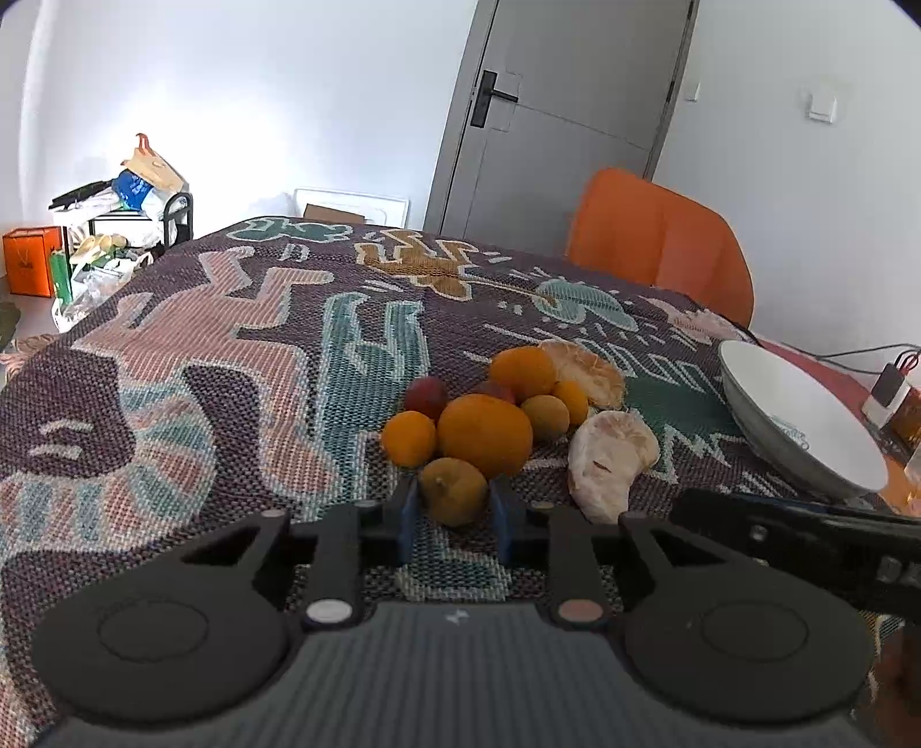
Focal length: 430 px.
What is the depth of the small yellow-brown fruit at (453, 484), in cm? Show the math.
Real size ~ 2.6 cm
Edges: (447, 457), (462, 526)
Size in pixels = sqrt((462 - 447)**2 + (526 - 457)**2) = 71 px
Depth = focal length * real size / size in pixels = 430 * 2.6 / 71 = 15.7 cm
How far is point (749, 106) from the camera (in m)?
0.940
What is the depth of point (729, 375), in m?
0.273
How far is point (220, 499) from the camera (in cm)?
14.7
